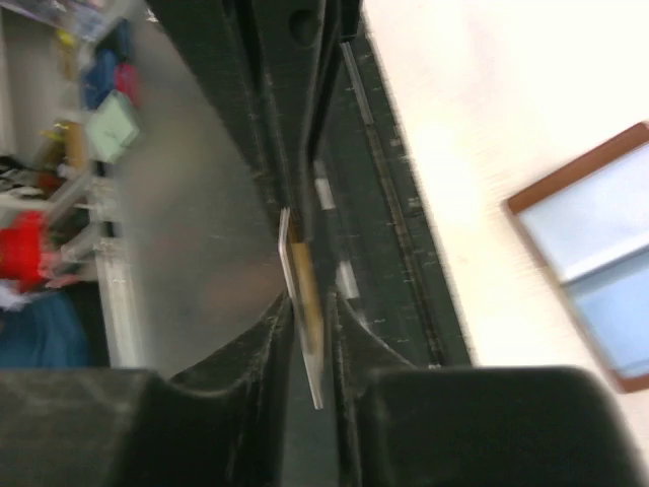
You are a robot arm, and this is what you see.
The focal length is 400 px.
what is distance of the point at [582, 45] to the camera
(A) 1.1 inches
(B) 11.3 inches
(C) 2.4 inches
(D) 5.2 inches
B
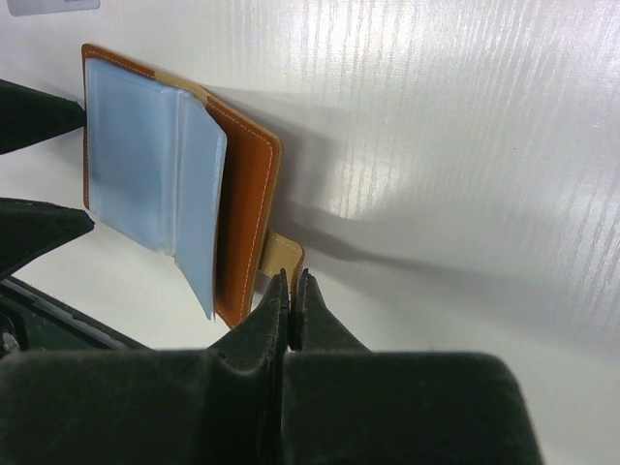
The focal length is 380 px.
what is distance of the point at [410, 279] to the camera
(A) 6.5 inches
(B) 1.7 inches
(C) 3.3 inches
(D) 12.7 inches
A
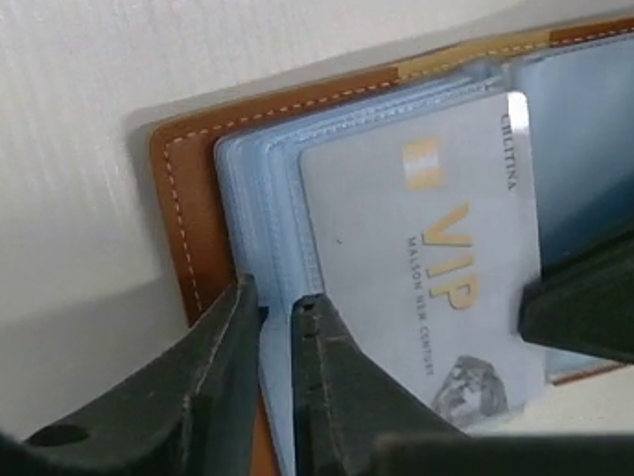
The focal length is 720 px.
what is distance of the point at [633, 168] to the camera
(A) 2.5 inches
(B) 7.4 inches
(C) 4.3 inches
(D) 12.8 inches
B
